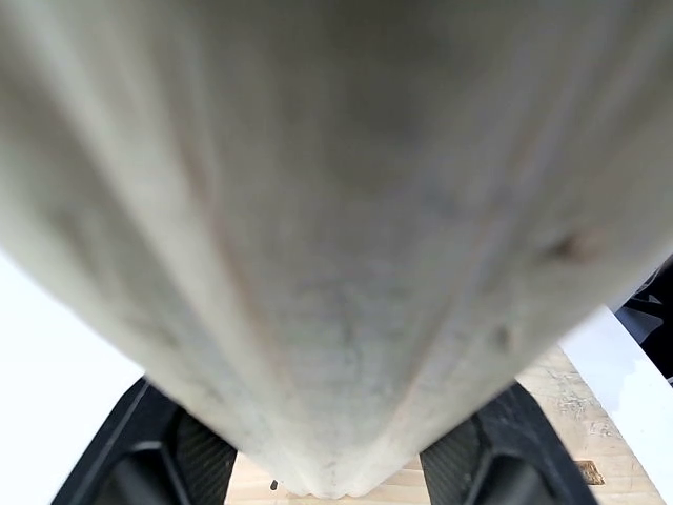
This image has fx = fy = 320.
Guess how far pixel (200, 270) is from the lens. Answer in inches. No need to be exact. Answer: 2in, roughly.
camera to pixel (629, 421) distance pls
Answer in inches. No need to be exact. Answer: It's roughly 9in from the lens.
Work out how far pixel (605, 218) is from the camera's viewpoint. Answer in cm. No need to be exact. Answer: It's 4cm away.
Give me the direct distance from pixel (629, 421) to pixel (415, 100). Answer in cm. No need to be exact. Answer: About 32cm, straight-line.
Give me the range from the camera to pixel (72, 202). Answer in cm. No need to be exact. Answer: Pixel (72, 202) sits about 5cm away.
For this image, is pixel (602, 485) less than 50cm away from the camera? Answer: yes
